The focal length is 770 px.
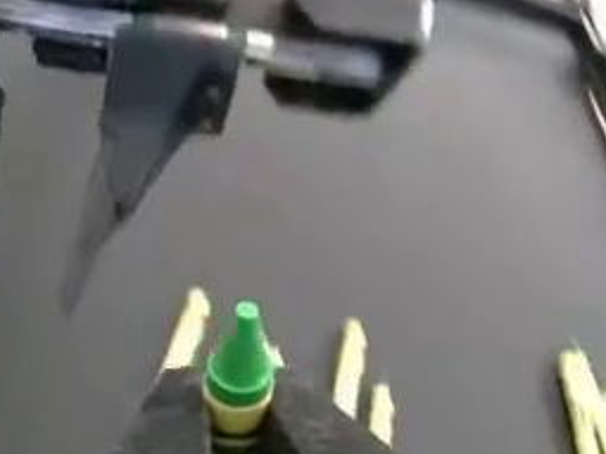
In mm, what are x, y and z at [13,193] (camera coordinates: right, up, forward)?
(-129, 15, 329)

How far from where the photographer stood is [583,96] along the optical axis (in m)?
0.652

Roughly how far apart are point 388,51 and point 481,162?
0.343m

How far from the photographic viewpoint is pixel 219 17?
0.605 ft

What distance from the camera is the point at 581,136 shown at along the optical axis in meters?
0.610

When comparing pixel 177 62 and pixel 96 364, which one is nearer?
pixel 177 62

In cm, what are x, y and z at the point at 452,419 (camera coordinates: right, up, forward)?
(6.8, -9.0, 37.3)

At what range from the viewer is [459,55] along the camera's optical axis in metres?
0.606

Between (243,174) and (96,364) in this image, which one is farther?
(243,174)

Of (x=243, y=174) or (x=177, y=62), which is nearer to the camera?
(x=177, y=62)

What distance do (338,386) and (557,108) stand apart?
35.9 cm

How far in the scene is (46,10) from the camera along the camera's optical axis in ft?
0.616

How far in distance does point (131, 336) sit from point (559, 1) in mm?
521

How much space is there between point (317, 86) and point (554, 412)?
0.864ft

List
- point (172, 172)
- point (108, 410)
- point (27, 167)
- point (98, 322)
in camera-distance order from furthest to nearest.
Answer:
point (172, 172) → point (27, 167) → point (98, 322) → point (108, 410)

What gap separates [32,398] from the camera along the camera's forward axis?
0.900ft

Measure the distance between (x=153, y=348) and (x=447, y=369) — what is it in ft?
0.503

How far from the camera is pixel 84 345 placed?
0.982 feet

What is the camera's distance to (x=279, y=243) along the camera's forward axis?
1.281 ft

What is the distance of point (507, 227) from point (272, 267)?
0.177 metres

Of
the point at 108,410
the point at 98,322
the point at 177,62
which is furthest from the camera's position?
the point at 98,322

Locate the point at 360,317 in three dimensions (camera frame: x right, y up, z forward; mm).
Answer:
(26, -44, 385)

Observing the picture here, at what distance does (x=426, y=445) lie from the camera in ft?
1.165
